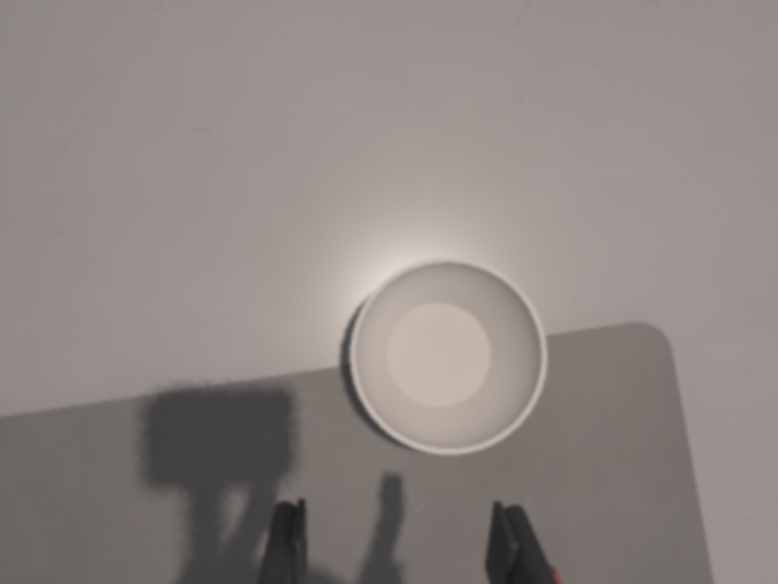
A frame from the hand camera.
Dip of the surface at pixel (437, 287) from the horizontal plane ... 49°
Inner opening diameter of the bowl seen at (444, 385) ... 8 centimeters
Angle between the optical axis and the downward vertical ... 9°
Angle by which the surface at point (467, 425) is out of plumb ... 37°
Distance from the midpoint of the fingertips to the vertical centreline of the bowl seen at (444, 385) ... 5 centimeters
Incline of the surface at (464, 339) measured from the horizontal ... 0°
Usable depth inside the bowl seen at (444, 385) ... 2 centimeters
